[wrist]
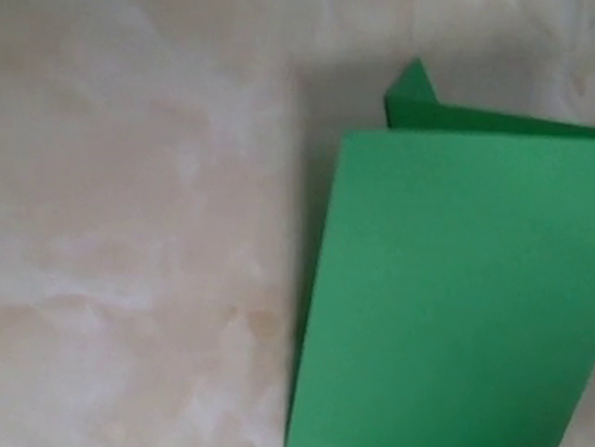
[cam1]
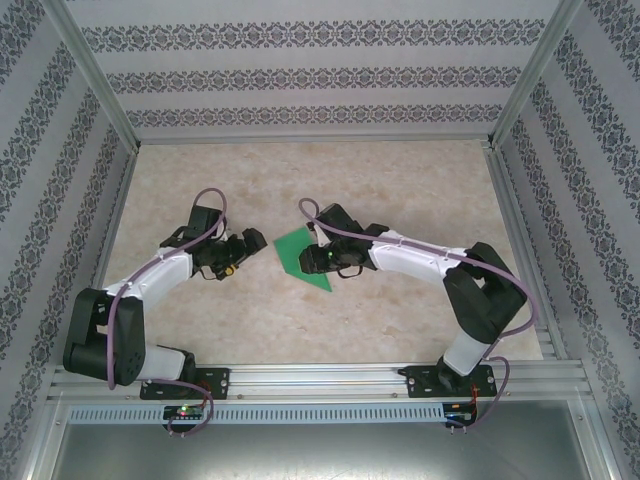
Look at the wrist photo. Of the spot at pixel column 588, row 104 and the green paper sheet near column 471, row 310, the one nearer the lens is the green paper sheet near column 471, row 310.
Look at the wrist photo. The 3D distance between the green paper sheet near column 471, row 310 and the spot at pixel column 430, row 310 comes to 1cm.
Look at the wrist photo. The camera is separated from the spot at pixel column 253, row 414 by 18cm.
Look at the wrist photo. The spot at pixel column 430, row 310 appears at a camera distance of 19cm.
